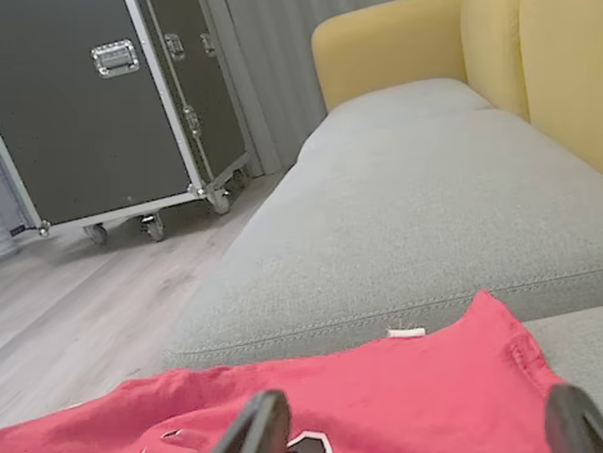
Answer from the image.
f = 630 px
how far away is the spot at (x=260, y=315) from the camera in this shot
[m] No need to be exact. Roughly 0.6m.
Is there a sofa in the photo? Yes, there is.
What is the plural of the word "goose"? Geese.
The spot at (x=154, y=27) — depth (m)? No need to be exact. About 2.7m from the camera.
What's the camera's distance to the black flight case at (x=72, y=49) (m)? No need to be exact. Its depth is about 2.7m.
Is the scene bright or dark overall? The scene is bright and evenly lit.
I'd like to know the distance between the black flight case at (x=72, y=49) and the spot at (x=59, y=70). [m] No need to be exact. I get 0.1m.
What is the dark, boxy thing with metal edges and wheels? It looks like a wheeled flight case used for carrying equipment.
